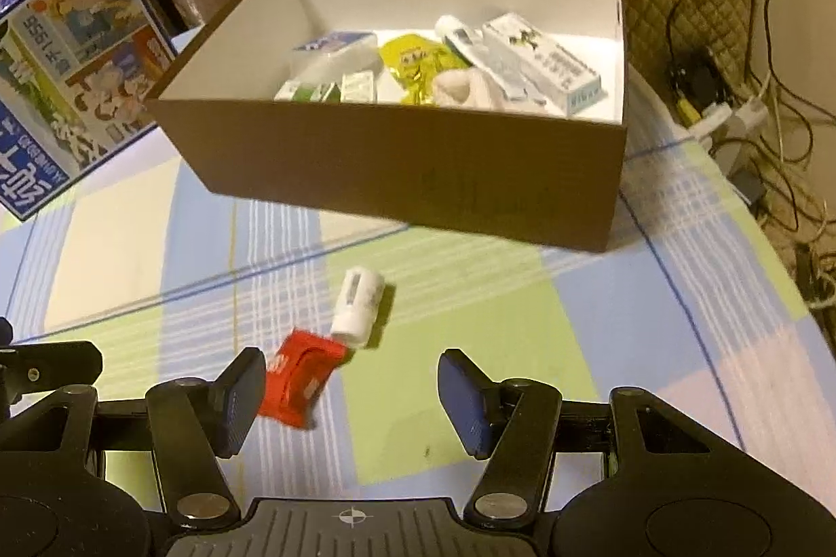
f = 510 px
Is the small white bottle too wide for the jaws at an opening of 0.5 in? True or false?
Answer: True
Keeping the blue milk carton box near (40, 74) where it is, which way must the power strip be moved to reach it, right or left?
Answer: Left
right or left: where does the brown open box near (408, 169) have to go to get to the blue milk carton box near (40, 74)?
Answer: Left
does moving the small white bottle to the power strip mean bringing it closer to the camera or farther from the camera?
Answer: Farther
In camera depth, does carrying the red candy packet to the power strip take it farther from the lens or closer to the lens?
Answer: Farther
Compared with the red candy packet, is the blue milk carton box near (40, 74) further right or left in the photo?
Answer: Left
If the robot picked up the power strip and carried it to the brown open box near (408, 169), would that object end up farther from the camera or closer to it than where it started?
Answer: Closer
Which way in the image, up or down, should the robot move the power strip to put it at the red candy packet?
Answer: Down
